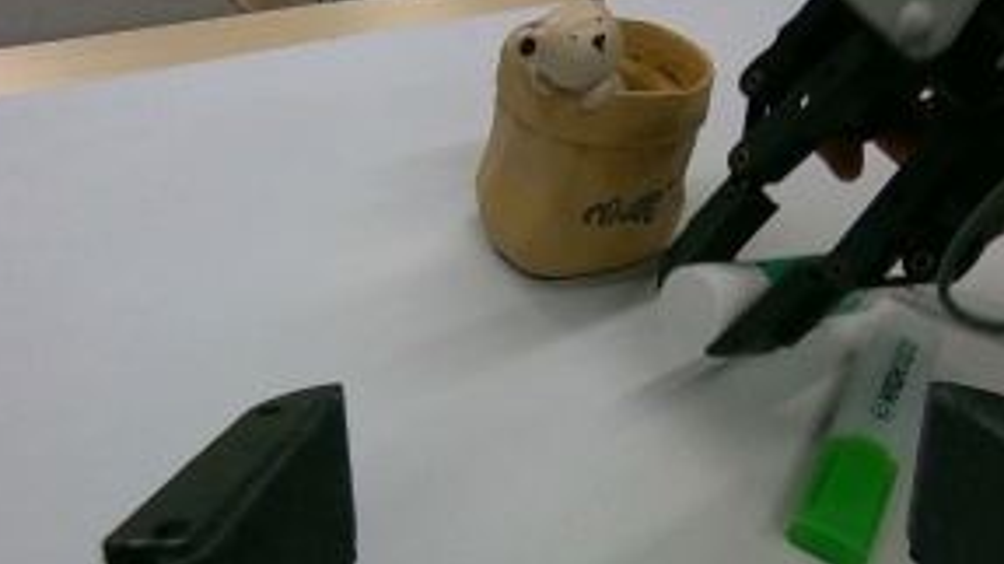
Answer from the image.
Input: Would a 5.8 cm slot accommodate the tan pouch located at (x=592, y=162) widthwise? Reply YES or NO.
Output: NO.
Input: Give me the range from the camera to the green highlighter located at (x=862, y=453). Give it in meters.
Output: Looks like 0.241 m.
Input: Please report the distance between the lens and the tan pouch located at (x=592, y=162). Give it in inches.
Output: Maybe 10.5 in.
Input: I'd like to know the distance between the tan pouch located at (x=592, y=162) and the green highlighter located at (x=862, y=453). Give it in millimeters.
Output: Roughly 133 mm in a straight line.
